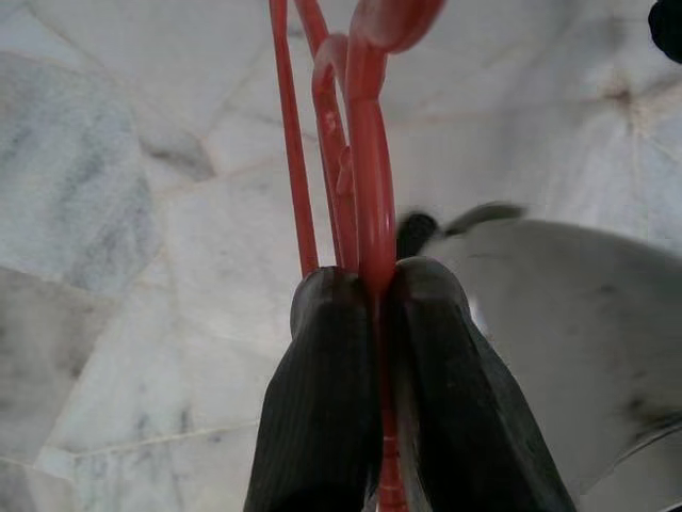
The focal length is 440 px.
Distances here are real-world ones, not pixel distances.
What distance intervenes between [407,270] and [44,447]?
2.945 ft

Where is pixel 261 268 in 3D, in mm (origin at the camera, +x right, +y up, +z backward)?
(-126, -20, -664)

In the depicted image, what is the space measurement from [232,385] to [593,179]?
2.108 ft

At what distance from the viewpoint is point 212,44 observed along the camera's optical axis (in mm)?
626

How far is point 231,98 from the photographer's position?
63.6 centimetres

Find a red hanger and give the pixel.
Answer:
(362, 160)

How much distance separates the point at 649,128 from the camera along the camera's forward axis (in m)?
0.610

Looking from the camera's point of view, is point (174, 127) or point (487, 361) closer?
point (487, 361)

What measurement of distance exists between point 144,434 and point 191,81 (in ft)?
1.892

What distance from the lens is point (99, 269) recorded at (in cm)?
67.5

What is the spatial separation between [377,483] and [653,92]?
2.418ft

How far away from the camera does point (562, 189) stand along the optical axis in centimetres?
64.8

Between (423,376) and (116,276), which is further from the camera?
(116,276)

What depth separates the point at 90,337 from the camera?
2.287 feet

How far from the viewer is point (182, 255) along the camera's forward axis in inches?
26.43

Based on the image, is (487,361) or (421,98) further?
(421,98)

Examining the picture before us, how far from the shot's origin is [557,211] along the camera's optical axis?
2.147 ft

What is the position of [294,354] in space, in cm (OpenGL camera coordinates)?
(-0.8, -1.6, -6.9)
